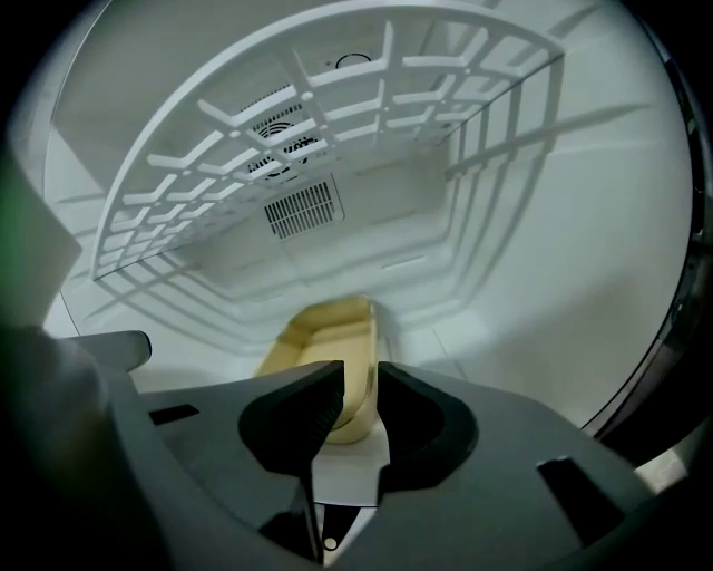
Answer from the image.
- What's the 3D distance the point at (311, 207) to the point at (446, 349) in centimeters? Roughly is fine. Number only.
= 23
- Judging by depth only, is the point at (403, 172) nearer to the viewer than the point at (445, 386)? Return a boolean.
= False
- dist the point at (445, 386) to the point at (248, 282) in centimeters? Roughly is fine. Number only.
= 28
- Which is nearer to us in this shot, the point at (475, 350) or the point at (311, 207)?
= point at (475, 350)
- Is the point at (321, 259) nearer than 50 cm to the camera or not? Return a boolean.
= True
- What depth would a depth sensor at the camera report for the point at (446, 349) in centimeters? Roughly is fine. Number only.
= 17
